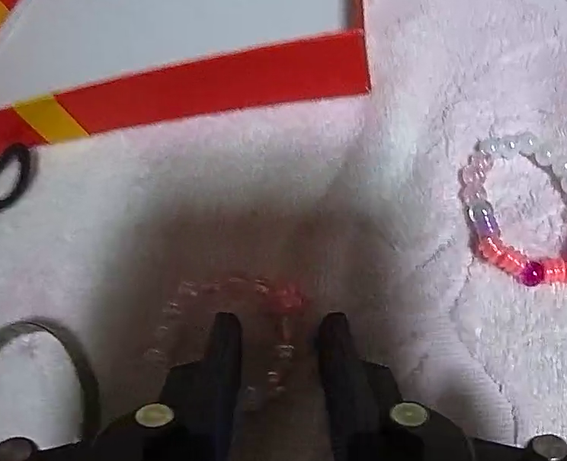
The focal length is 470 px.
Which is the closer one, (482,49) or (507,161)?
(507,161)

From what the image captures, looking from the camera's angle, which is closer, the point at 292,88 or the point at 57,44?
the point at 292,88

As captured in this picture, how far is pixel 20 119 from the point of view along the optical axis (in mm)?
185

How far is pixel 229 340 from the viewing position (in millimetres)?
110

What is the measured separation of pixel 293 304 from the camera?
5.35 inches

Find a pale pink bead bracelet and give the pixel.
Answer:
(190, 315)

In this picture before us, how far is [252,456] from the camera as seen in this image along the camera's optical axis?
11.7cm

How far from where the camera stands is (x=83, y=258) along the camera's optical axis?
0.164 m

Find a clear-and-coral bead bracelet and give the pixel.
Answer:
[531,208]

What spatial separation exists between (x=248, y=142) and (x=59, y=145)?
0.097 metres

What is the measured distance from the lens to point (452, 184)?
0.146 metres

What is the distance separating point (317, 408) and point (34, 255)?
126mm

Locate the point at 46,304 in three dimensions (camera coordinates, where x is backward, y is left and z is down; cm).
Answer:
(-15.8, 8.8, 2.9)

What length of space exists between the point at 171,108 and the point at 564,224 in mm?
152

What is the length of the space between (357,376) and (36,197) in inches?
6.35

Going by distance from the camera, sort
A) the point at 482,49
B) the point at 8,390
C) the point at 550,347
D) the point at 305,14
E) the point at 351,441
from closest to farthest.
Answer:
1. the point at 351,441
2. the point at 550,347
3. the point at 8,390
4. the point at 482,49
5. the point at 305,14

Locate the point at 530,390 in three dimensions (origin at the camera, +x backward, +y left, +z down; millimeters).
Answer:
(-108, -66, 44)

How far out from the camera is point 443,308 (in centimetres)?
12.6

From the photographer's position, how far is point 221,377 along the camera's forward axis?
0.310 feet
